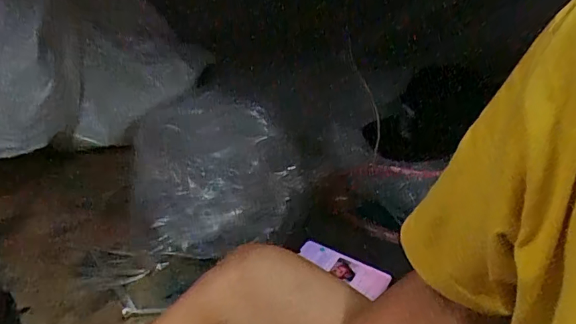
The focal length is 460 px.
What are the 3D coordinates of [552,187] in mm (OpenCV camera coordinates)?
(142, 14, 247)

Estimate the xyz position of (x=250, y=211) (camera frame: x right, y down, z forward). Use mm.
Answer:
(-61, 80, 754)

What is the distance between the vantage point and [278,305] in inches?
19.02

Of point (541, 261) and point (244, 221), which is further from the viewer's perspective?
point (244, 221)

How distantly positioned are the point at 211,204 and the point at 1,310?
1.040 feet

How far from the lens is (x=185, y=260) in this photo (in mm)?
744

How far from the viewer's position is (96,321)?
2.098ft

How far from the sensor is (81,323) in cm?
63.7

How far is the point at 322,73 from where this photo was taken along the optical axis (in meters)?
0.640

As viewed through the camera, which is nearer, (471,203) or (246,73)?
(471,203)

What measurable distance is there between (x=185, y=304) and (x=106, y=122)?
20.35 inches

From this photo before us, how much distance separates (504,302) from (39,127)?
87.1 centimetres

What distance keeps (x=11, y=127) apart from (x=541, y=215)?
0.948 m

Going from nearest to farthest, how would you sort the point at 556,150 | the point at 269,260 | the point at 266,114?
the point at 556,150 < the point at 269,260 < the point at 266,114

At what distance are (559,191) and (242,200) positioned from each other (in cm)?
56.1

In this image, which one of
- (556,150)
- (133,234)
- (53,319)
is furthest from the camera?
(133,234)

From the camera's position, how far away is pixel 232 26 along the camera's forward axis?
512 millimetres

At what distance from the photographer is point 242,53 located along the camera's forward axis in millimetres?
598

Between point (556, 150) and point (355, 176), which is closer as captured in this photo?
point (556, 150)

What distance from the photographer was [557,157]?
0.243 metres

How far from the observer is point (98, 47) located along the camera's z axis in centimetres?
61.5

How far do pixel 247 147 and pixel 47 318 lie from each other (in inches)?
15.69

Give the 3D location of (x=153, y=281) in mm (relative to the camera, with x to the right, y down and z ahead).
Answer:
(-210, 187, 722)
